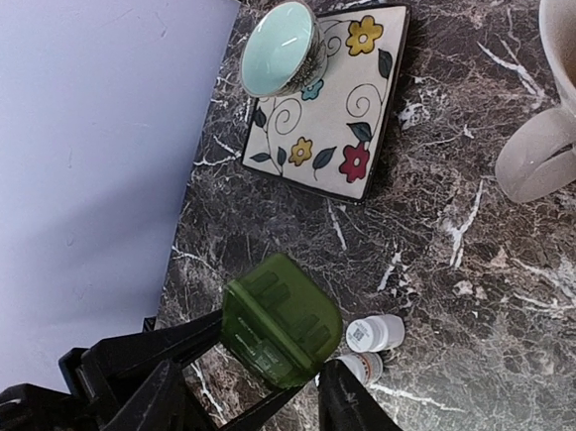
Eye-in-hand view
The left/right gap between the gripper fingers and the teal bowl at (284, 59) measures 3.8 centimetres to the right.
To aim directly at the teal bowl at (284, 59), the end effector must shift, in its own camera frame, up.
In this image, the depth of the teal bowl at (284, 59) is roughly 37.2 centimetres.
